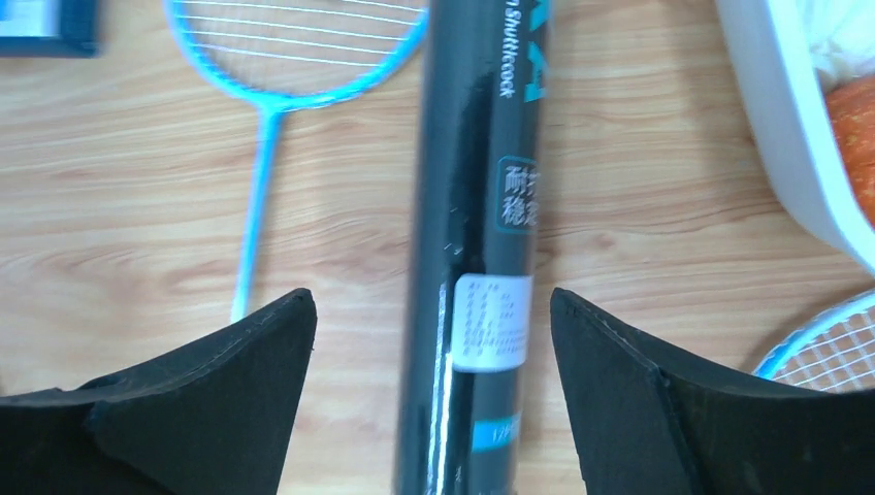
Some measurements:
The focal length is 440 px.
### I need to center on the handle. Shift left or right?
left

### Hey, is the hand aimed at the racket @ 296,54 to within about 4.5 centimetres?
no

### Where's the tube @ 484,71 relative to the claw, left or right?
right

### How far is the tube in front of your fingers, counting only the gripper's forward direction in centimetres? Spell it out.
eleven centimetres

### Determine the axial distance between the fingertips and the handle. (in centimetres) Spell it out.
sixteen centimetres

